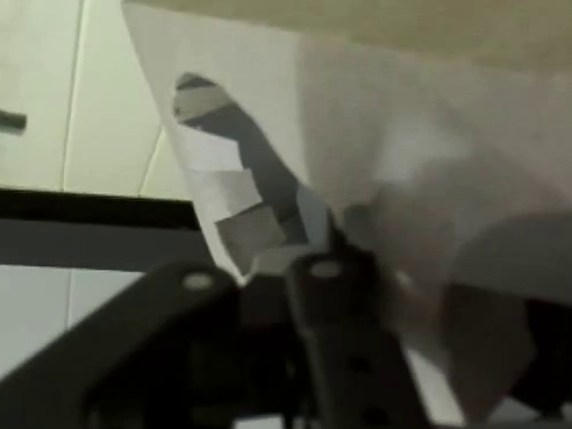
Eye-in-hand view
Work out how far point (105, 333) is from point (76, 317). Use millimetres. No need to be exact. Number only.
764
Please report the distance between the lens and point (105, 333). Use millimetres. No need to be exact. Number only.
113
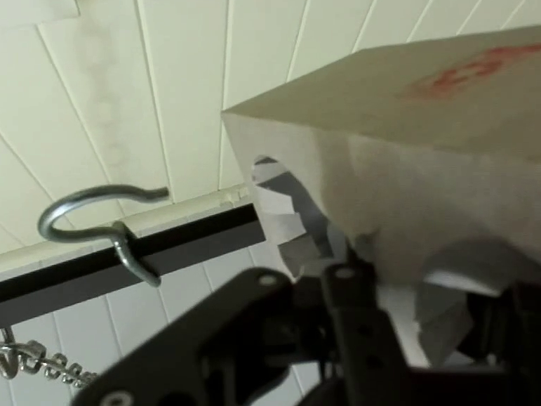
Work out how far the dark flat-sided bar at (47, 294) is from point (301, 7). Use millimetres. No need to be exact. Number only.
386
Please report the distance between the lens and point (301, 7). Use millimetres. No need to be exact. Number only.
521
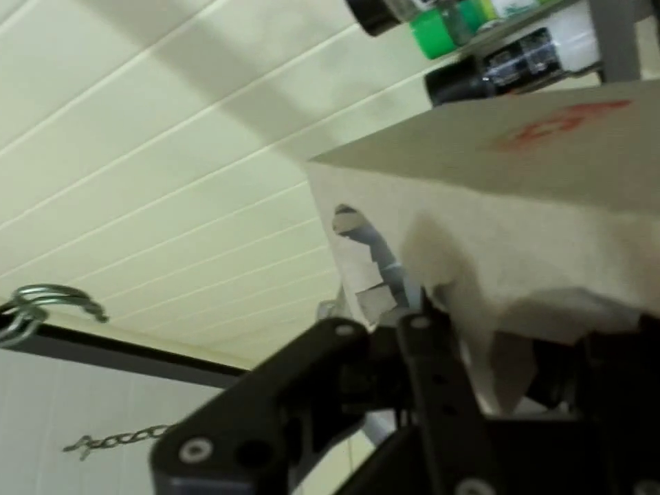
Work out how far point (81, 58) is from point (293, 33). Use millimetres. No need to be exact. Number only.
190
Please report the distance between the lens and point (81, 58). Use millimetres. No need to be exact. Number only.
454
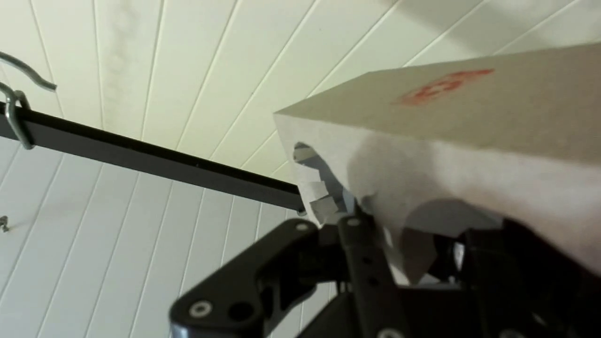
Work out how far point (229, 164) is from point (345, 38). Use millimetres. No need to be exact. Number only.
511
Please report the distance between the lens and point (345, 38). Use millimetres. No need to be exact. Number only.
476
